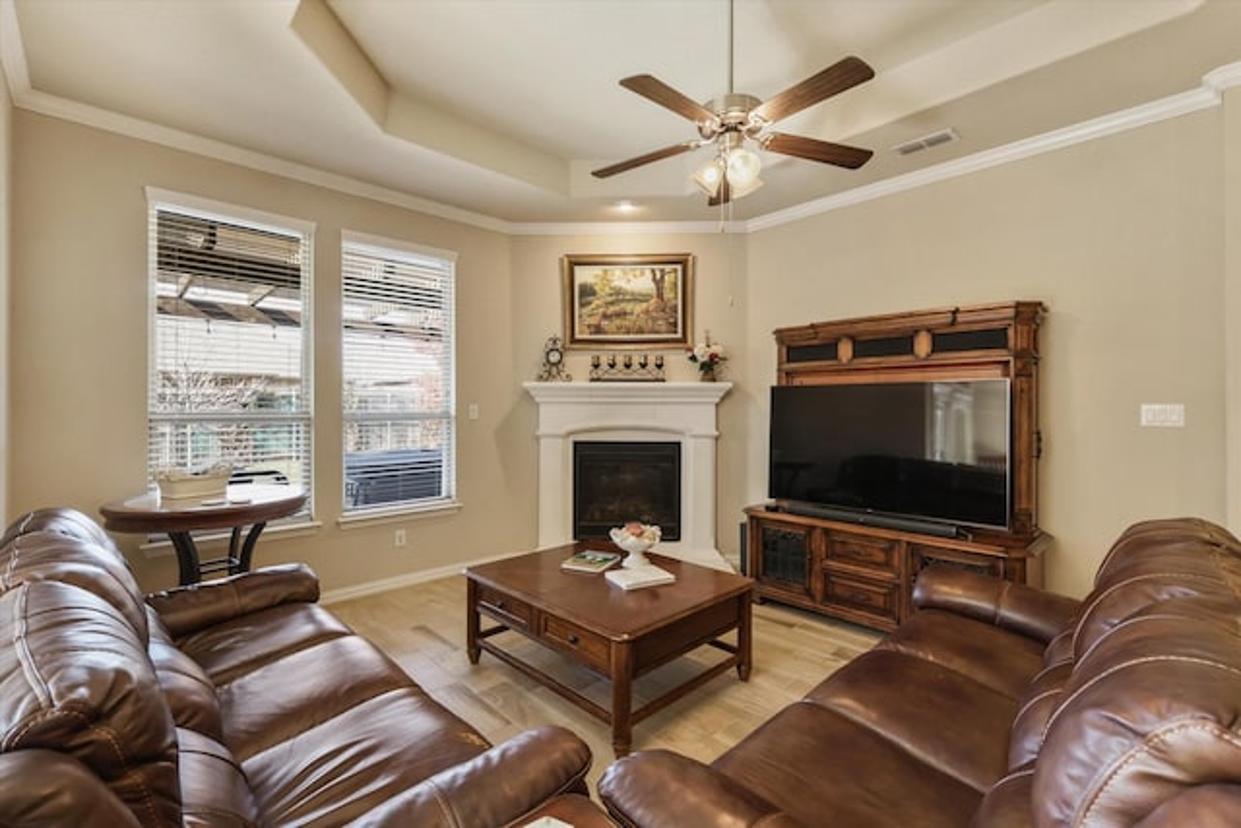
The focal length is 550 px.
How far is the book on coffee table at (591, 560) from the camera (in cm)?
276.2
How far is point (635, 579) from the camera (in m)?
2.53
